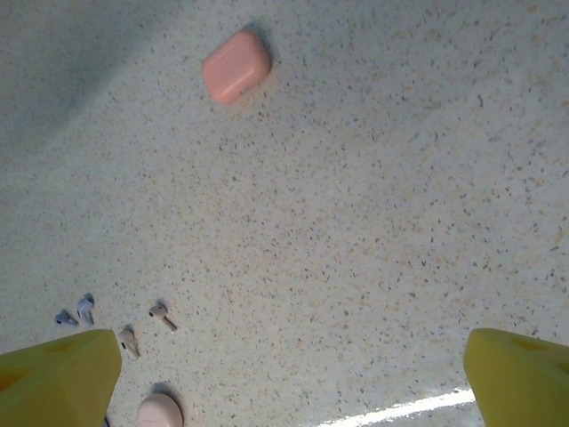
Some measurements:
### Which side of the fingers is the tiny earbud located at (158, 311) on, and how far over? [inches]
That's 4.9 in left.

### Which side of the fingers is the pale pink case located at (240, 62) on, and how far over? [inches]
That's 1.5 in left.

### In the wrist-mounted camera's picture, how far above or below the tool's aim does the pale pink case located at (240, 62) appear? [inches]
Nudge it 2.4 in up.

### What's the remaining forward stroke to the tiny earbud located at (158, 311)? [inches]
Approximately 7.5 in.

### What is the projected distance from the fingertips to the pale pink case located at (240, 62) along the approach direction? [inches]
Still 9.1 in.

